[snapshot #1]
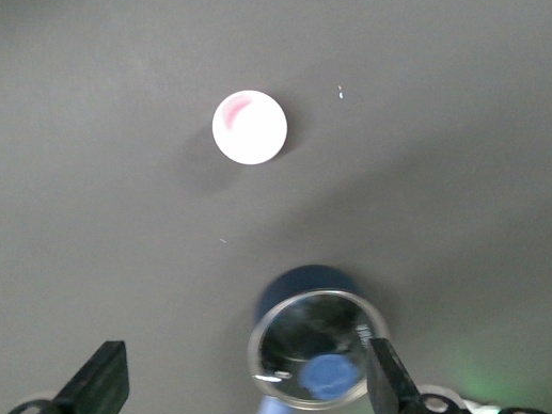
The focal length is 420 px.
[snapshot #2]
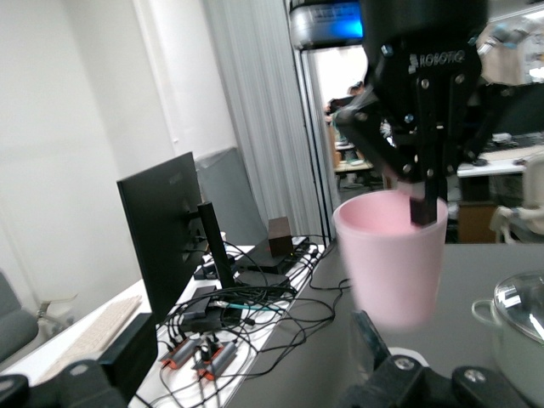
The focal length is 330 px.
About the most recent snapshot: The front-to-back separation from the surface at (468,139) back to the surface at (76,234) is one hundred ninety-one centimetres.
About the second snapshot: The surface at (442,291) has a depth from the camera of eighty-five centimetres.
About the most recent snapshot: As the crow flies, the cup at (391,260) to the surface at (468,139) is eleven centimetres.
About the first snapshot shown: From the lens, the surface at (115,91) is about forty-eight centimetres away.
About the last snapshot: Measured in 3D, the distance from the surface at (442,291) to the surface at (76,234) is two hundred eighteen centimetres.
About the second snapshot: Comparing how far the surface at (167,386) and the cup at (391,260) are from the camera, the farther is the surface at (167,386).
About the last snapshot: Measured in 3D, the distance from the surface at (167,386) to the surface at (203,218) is forty-one centimetres.
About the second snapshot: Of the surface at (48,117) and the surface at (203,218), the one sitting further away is the surface at (48,117).
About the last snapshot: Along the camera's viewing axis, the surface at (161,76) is two hundred six centimetres out.
